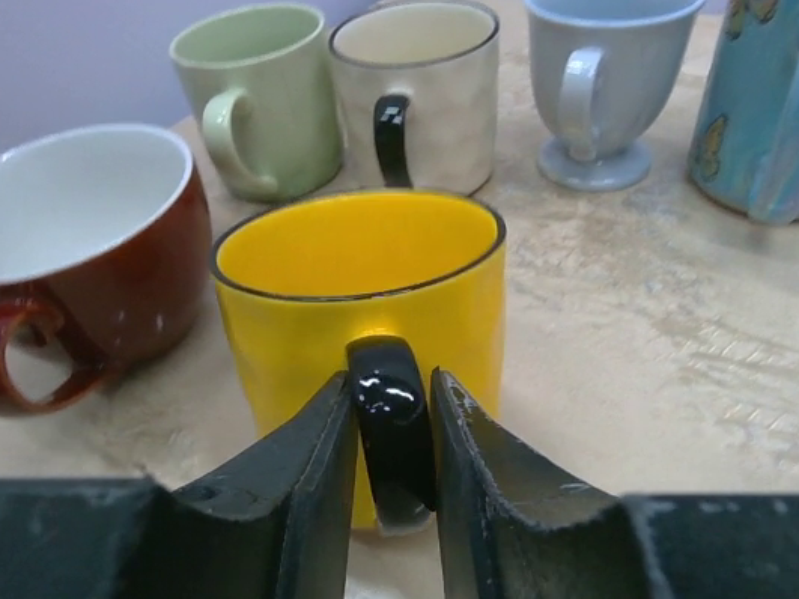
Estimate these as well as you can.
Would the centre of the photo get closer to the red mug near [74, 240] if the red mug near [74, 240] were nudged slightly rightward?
Yes.
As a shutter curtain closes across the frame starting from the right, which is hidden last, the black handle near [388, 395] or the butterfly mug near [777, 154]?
The black handle.
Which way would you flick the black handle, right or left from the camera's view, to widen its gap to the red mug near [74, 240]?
Right.
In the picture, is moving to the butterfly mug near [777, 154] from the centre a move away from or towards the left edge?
Away from.
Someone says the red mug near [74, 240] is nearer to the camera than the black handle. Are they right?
No.
